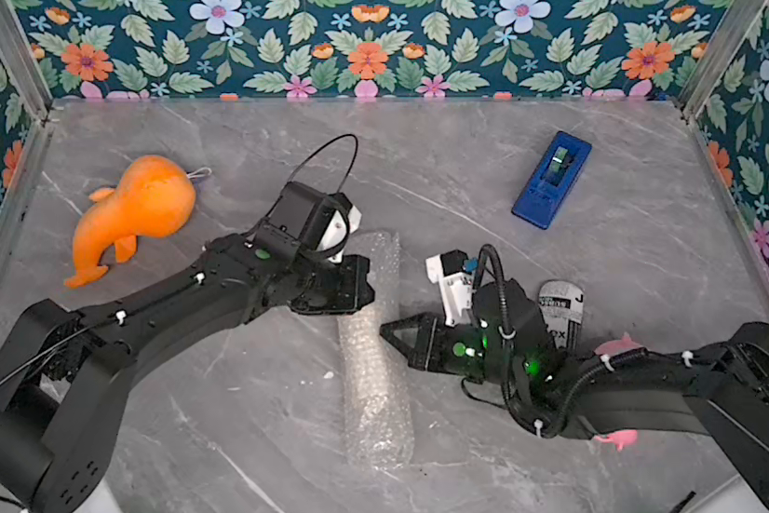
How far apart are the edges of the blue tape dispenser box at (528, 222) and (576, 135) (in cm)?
16.7
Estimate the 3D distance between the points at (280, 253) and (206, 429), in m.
0.313
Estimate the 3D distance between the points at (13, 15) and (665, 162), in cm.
110.6
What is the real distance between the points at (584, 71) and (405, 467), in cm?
75.2
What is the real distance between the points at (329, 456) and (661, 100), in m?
0.871
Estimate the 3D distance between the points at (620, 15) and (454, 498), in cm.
79.2
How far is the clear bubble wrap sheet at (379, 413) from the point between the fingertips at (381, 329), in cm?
10.7
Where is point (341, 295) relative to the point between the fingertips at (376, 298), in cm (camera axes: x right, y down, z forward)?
-4.7, -2.1, -8.9
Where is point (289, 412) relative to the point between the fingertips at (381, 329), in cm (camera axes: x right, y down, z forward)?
-11.9, 11.0, 0.5
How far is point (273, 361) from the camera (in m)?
0.926
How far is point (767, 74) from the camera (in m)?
1.074
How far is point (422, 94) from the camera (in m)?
1.252
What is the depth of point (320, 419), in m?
0.878
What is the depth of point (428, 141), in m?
1.174
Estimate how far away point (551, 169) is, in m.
1.071
